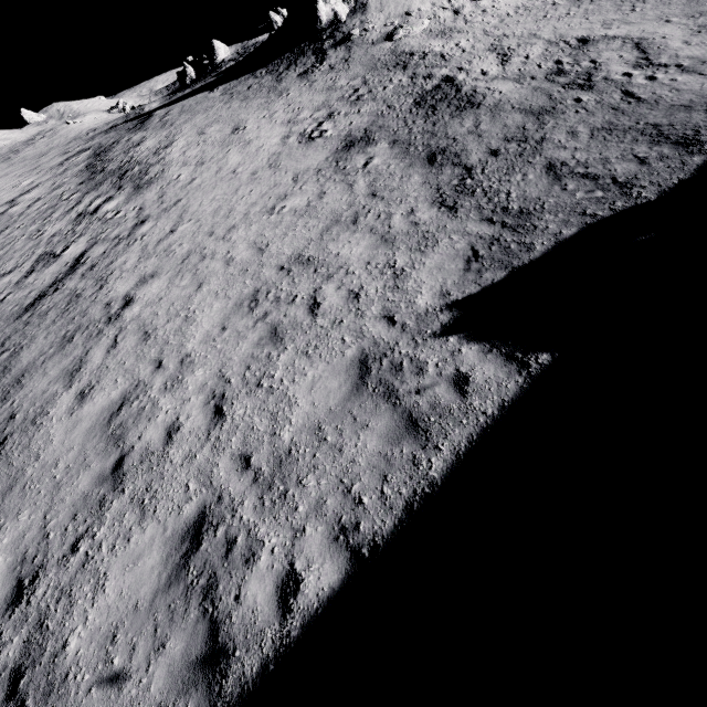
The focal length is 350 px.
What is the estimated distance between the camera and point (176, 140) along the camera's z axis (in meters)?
21.0

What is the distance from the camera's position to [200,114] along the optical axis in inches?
927

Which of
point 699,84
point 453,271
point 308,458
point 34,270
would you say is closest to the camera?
point 308,458

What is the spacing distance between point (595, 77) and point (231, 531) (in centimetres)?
1871

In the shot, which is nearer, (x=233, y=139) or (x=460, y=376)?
(x=460, y=376)

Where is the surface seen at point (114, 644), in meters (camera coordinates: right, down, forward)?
(-3.35, 4.08, 4.95)

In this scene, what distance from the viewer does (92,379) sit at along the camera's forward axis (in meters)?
9.02

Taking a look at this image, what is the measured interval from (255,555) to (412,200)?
33.2 feet

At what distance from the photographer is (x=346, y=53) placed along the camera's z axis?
23266 millimetres

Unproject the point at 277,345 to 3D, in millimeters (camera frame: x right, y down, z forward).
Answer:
(-1756, -192, 8203)

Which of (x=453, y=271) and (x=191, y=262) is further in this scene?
(x=191, y=262)

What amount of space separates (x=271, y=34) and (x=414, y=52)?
902 inches

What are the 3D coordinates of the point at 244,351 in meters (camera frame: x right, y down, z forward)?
(-2.57, -0.04, 8.34)

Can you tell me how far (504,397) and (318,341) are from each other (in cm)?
402

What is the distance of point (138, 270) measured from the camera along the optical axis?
12.2 m

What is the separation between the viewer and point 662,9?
51.9 ft

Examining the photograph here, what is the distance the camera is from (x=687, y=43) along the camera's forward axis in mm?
13008

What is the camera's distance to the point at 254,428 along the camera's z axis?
22.5ft

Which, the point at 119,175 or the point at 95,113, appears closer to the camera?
the point at 119,175

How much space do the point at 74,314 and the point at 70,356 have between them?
2.19 metres

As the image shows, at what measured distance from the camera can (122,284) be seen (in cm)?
1180

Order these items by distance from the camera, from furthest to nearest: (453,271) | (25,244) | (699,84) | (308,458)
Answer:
(25,244) > (699,84) > (453,271) > (308,458)

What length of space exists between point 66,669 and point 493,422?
702 cm
